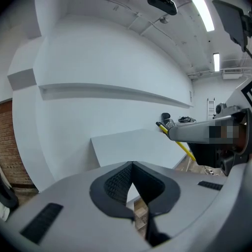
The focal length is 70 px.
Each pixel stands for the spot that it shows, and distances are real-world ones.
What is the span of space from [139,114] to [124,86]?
23.30 inches

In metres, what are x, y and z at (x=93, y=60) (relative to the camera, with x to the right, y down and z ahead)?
(-0.449, -0.879, 0.768)

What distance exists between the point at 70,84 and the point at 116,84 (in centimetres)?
60.7

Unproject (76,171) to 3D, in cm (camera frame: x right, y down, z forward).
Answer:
(-76.5, 69.3, 93.0)

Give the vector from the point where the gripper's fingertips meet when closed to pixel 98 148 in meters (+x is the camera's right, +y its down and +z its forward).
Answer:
(-0.279, 0.161, 0.570)

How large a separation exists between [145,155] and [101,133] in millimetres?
776

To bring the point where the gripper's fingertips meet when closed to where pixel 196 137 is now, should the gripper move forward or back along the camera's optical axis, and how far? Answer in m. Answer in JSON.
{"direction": "back", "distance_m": 0.031}

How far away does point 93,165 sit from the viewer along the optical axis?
3.476 feet

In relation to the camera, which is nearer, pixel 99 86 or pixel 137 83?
pixel 99 86

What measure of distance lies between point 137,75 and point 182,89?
2056 millimetres

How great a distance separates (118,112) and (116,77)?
0.53m

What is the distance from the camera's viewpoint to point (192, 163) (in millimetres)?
1105

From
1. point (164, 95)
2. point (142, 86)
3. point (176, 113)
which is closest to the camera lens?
point (142, 86)

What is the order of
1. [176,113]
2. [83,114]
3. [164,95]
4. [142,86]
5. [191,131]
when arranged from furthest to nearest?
[176,113] → [164,95] → [142,86] → [83,114] → [191,131]

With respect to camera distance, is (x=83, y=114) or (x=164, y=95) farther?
(x=164, y=95)

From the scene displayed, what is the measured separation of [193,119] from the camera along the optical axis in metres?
1.93

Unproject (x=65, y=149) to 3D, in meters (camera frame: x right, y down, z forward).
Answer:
(-0.827, 0.325, 0.849)

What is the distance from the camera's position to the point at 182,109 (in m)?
2.43

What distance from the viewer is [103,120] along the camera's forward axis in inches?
42.57

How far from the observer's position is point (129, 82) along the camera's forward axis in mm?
1070

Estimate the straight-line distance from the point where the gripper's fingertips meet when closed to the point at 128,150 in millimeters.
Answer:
529

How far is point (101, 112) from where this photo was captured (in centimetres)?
106.0

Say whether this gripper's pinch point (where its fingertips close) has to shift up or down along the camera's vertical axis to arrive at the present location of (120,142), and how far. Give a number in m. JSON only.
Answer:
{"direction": "down", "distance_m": 0.129}

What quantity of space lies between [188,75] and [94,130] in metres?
4.49

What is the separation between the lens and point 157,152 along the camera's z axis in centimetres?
52.8

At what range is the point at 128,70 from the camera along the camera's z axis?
3.391ft

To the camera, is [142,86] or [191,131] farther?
[142,86]
